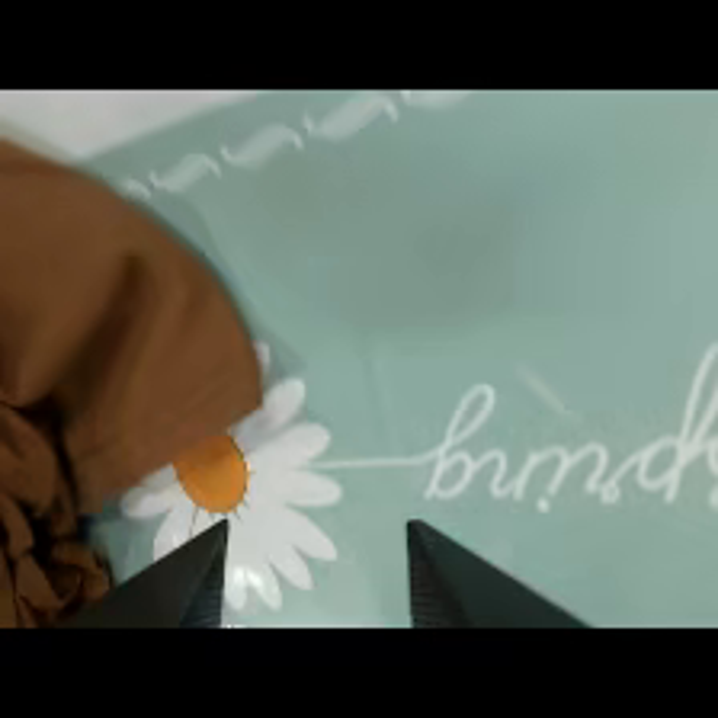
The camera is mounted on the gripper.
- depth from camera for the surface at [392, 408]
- Roughly 25.5 cm.
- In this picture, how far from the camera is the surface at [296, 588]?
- Roughly 29.9 cm.
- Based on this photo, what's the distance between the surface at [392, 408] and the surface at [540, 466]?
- Roughly 5.3 cm.
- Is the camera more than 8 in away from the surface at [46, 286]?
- Yes.
